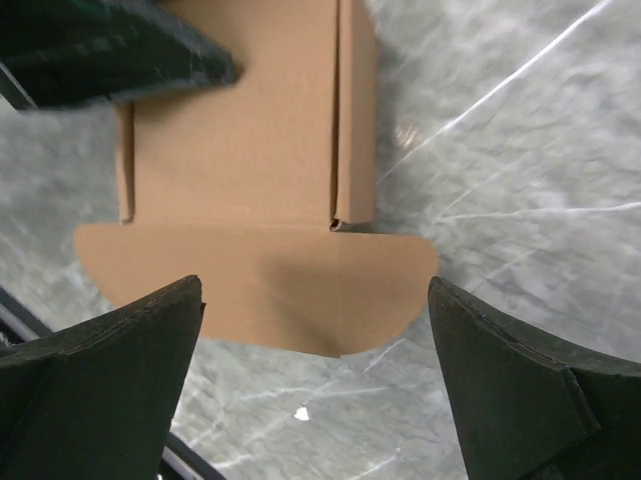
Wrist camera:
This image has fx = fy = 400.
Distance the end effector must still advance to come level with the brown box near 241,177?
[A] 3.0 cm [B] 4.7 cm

[B] 4.7 cm

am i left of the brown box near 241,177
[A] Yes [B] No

[B] No

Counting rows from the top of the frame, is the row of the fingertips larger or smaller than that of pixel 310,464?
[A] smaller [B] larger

[A] smaller

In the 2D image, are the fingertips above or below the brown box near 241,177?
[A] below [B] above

[A] below

